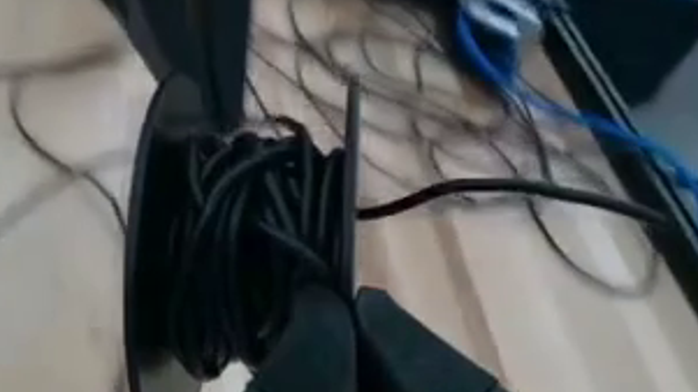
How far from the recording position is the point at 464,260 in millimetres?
394

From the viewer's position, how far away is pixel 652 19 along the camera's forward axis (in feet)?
7.284

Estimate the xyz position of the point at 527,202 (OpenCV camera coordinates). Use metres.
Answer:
(0.103, 0.004, 0.450)

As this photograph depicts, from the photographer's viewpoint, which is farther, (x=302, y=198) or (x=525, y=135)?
(x=525, y=135)

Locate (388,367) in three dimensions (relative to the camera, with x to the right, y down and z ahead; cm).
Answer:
(0.4, 1.8, 7.9)

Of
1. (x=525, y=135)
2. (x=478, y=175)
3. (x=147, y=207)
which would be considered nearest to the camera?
(x=147, y=207)

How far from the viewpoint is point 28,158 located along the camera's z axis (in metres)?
0.330

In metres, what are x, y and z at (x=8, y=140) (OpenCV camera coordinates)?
(-0.158, -0.026, 0.332)

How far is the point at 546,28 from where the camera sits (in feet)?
1.980

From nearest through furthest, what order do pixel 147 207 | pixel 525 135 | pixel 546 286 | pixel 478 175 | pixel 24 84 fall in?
1. pixel 147 207
2. pixel 24 84
3. pixel 546 286
4. pixel 478 175
5. pixel 525 135

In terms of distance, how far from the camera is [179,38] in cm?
18.1

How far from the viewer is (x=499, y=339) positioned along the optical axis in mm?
363

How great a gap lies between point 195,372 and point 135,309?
0.063 feet

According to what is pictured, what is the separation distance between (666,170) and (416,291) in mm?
220

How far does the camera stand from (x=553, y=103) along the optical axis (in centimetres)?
54.5

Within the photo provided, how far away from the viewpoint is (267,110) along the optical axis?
418mm

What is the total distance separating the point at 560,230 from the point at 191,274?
34.7cm

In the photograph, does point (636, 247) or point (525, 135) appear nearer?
point (636, 247)

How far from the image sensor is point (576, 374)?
367 mm

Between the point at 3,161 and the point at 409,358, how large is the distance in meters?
0.293

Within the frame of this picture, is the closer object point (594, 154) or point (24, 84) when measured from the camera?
point (24, 84)
